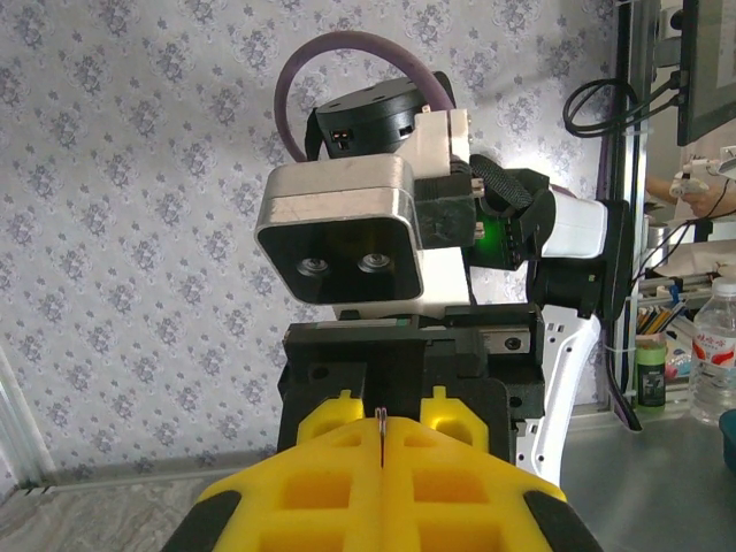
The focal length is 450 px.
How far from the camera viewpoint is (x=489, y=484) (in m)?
0.07

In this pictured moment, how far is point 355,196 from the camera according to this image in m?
0.12

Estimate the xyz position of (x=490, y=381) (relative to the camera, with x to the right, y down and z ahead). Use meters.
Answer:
(0.036, 0.032, 0.137)

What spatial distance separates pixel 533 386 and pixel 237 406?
2.317 ft

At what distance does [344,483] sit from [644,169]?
2.270ft

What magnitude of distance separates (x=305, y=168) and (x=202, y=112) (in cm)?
58.7

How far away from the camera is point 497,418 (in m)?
0.13

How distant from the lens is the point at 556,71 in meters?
0.61

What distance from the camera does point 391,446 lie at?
77 millimetres

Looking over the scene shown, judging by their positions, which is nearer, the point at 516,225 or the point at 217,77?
the point at 516,225

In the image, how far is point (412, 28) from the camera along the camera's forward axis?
0.59 m

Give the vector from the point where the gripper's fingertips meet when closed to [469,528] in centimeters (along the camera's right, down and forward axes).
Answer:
(1.1, -0.2, -3.5)

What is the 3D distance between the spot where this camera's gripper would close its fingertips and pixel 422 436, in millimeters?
16

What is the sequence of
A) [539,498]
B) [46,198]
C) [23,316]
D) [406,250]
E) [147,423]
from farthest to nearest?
1. [147,423]
2. [23,316]
3. [46,198]
4. [406,250]
5. [539,498]

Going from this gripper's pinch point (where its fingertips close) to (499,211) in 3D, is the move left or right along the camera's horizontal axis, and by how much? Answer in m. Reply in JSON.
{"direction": "right", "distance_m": 0.072}

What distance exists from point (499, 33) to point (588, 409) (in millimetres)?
600

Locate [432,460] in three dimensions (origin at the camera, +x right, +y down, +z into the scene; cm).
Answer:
(1.0, 3.0, 7.2)

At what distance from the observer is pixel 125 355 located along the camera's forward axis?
2.454 ft

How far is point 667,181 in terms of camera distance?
636mm

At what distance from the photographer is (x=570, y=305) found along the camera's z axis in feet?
1.48

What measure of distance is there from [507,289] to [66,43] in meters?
0.71

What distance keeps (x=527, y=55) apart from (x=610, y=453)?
57.8cm

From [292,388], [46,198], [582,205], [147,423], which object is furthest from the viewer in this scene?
[147,423]

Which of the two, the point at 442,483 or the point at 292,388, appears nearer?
the point at 442,483

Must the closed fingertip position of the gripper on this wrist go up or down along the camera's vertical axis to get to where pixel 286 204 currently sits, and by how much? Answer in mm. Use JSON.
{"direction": "up", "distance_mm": 54}

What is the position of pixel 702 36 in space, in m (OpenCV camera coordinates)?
(0.313, -0.230, 0.426)

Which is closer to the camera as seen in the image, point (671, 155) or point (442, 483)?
point (442, 483)
